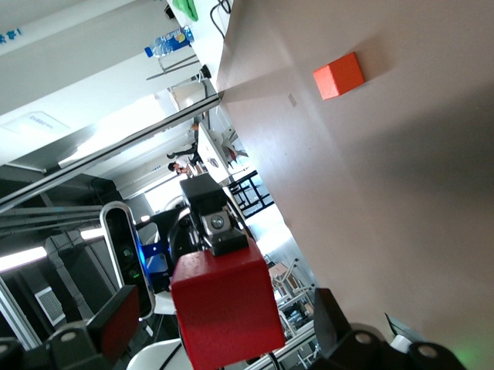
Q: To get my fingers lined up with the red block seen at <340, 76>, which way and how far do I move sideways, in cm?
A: Just about 14.8 centimeters to the right.
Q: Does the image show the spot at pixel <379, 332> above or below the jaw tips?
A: In the image, the spot at pixel <379, 332> is below the jaw tips.
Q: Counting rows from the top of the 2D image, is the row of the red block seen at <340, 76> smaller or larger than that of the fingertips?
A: The row number is smaller for the red block seen at <340, 76>.
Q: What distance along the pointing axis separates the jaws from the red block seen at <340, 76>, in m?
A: The red block seen at <340, 76> is 0.293 meters ahead.
